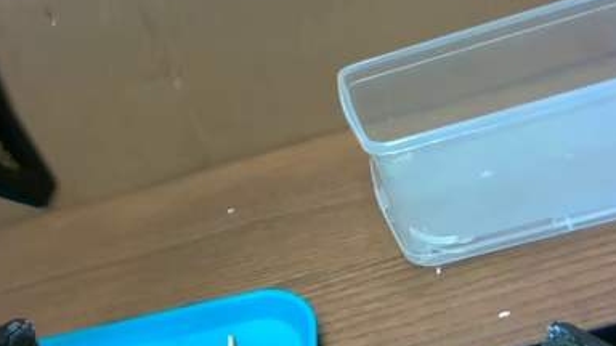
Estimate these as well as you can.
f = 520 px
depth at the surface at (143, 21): 57 centimeters
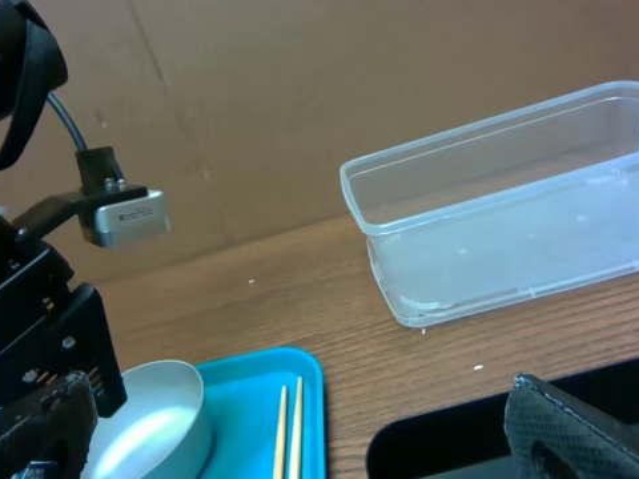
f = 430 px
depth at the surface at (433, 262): 35 centimeters
